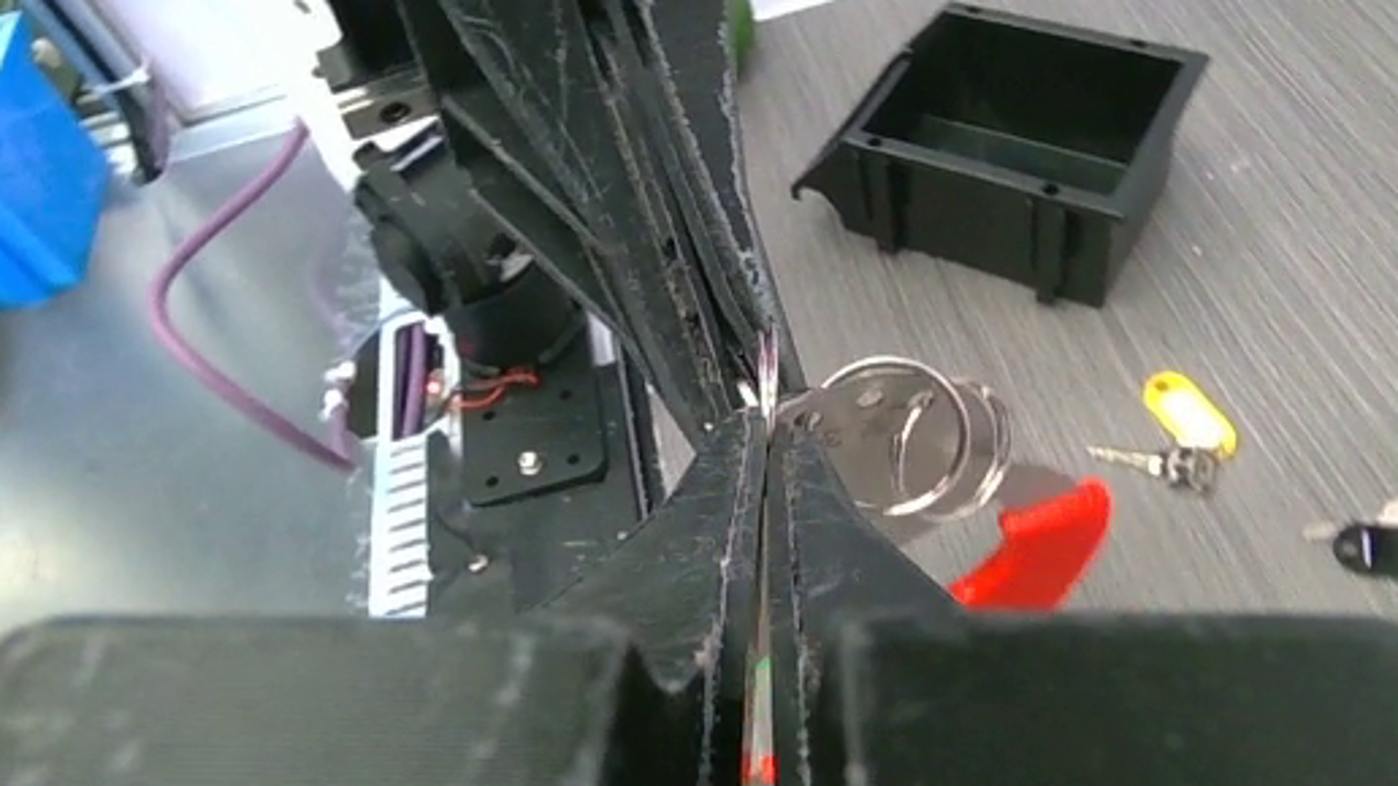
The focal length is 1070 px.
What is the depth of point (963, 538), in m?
0.447
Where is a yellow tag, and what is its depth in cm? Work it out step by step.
Location: (1193, 418)
Endpoints: (1150, 378), (1228, 456)
Apparent size = sqrt((1228 - 1150)**2 + (456 - 378)**2) = 110 px
True size ~ 4.9 cm
Depth = focal length * true size / apparent size = 1070 * 4.9 / 110 = 47.7 cm
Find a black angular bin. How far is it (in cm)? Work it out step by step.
Location: (982, 98)
Endpoints: (955, 261), (1034, 19)
Apparent size = sqrt((1034 - 955)**2 + (261 - 19)**2) = 255 px
True size ~ 13.2 cm
Depth = focal length * true size / apparent size = 1070 * 13.2 / 255 = 55.4 cm
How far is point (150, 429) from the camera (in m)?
0.568
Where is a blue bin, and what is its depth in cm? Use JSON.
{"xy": [6, 166], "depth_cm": 61.0}
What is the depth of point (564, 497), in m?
0.499
